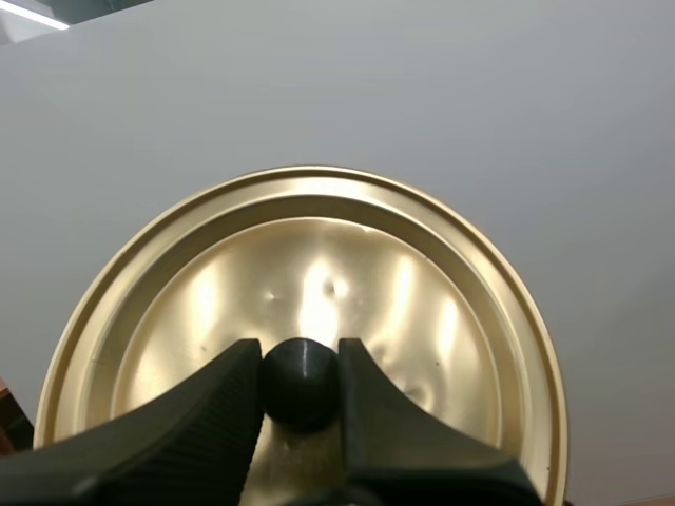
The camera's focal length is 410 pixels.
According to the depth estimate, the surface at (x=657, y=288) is 496 millimeters from the camera.
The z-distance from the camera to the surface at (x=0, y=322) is 506 millimeters.
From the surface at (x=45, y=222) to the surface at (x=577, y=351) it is 670 millimeters.
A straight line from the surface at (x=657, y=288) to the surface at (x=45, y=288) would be 745 millimeters long.
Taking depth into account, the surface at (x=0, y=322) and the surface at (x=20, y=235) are 122 millimeters apart.
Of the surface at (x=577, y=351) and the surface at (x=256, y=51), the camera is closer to the surface at (x=256, y=51).
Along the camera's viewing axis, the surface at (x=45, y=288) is 492 millimeters out.
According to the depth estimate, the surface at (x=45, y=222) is 473 millimeters from the camera.
